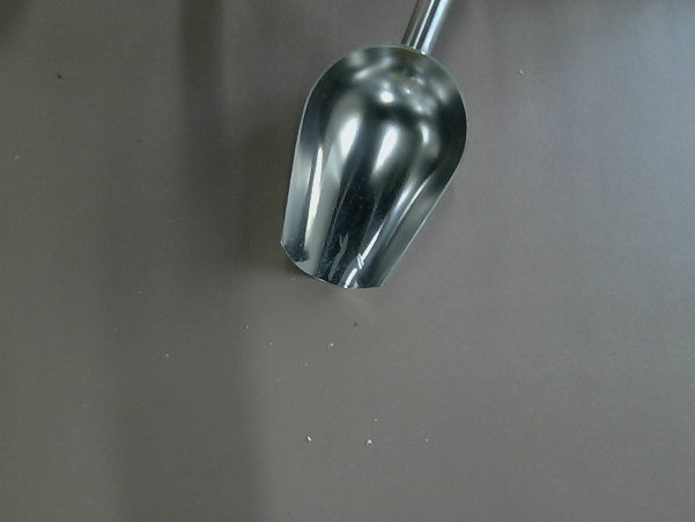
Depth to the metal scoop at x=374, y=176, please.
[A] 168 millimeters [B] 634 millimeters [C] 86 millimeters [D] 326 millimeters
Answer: D
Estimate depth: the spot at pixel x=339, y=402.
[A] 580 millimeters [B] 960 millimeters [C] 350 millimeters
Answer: C
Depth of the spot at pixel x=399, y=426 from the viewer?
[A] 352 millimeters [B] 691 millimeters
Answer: A
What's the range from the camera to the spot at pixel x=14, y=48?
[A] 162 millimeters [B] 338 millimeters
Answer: B
